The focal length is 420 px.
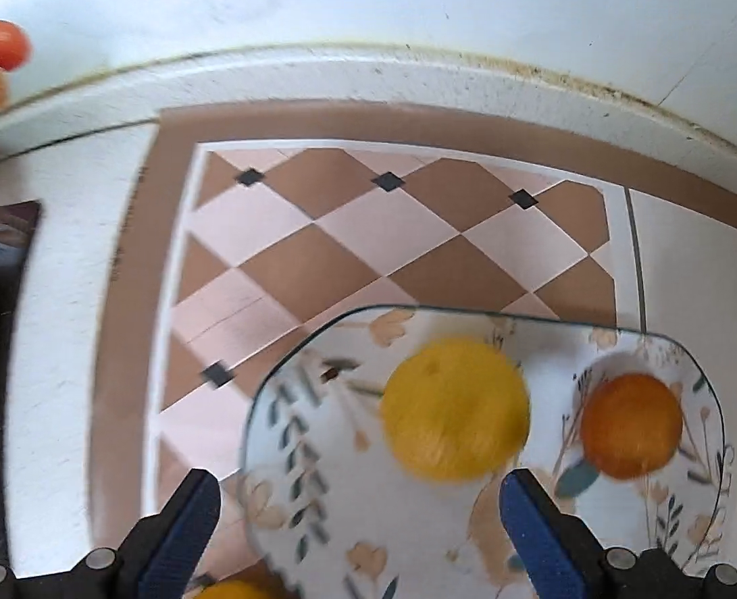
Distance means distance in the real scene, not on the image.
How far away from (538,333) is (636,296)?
95 millimetres

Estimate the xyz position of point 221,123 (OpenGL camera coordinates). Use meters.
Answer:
(-0.096, 0.121, -0.250)

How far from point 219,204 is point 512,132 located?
0.192m

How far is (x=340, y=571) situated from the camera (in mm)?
170

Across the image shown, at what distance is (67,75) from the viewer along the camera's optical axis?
0.675 ft

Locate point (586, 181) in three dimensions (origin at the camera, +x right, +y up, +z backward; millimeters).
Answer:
(145, 84, -245)

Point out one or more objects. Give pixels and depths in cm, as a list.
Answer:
- yellow fruit (452, 406): 14.2 cm
- orange (631, 425): 15.3 cm
- floral plate (327, 550): 17.5 cm

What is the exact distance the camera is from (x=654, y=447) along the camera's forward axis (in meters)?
0.146

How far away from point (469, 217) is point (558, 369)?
9.9 cm

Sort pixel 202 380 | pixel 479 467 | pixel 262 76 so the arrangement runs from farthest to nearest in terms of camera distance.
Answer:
1. pixel 262 76
2. pixel 202 380
3. pixel 479 467

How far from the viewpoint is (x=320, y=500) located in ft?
0.604

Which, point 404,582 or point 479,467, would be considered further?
point 404,582

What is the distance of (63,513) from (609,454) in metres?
0.315

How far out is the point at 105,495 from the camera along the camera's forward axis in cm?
18.8

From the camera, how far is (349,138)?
247 millimetres

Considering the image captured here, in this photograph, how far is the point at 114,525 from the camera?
184mm

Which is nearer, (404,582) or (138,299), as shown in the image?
(404,582)

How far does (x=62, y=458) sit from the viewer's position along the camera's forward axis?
19.3cm
